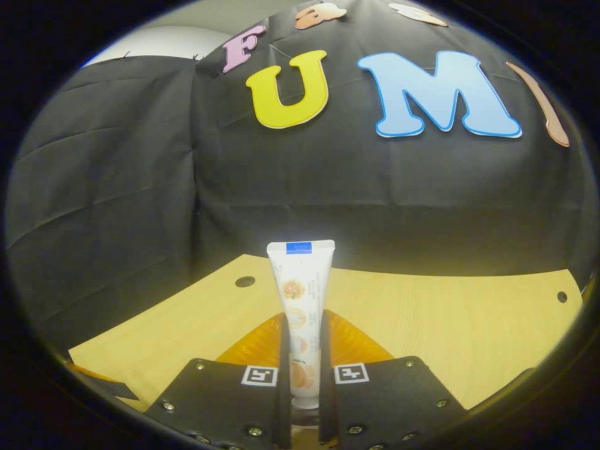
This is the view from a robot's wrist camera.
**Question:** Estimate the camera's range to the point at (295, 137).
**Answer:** Roughly 53.8 cm from the viewpoint.

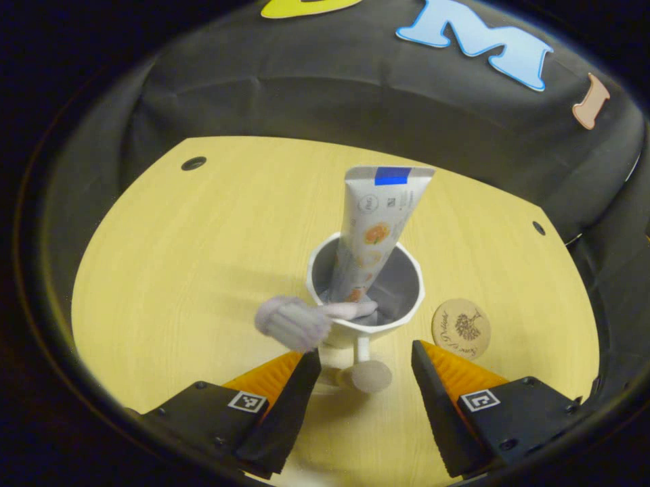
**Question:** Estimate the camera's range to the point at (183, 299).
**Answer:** Roughly 21.4 cm from the viewpoint.

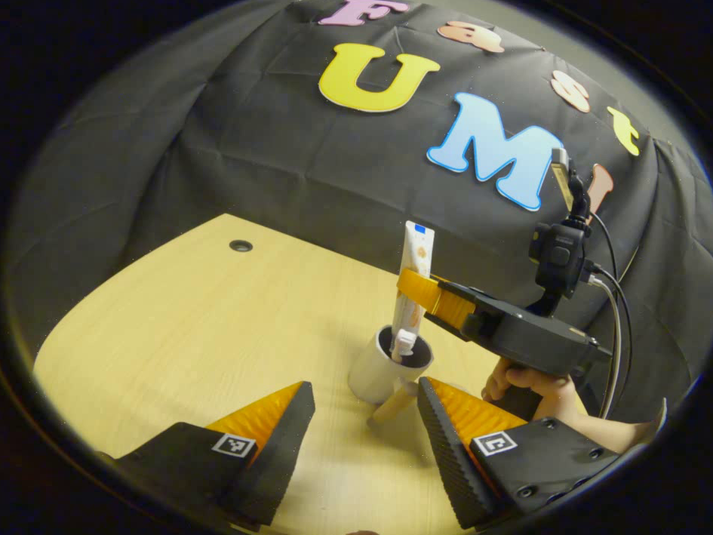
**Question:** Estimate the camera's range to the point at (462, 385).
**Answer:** Roughly 38.7 cm from the viewpoint.

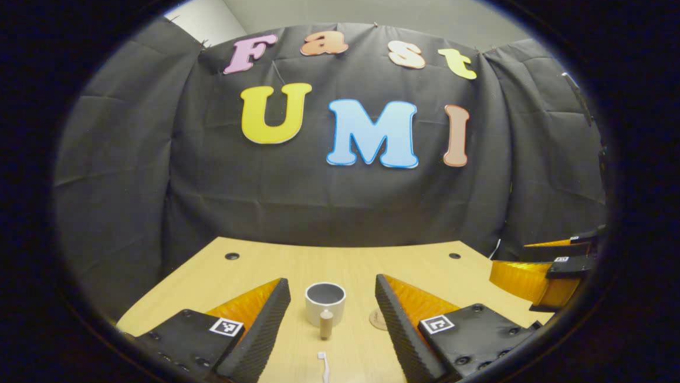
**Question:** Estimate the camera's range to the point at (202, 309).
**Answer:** Roughly 25.2 cm from the viewpoint.

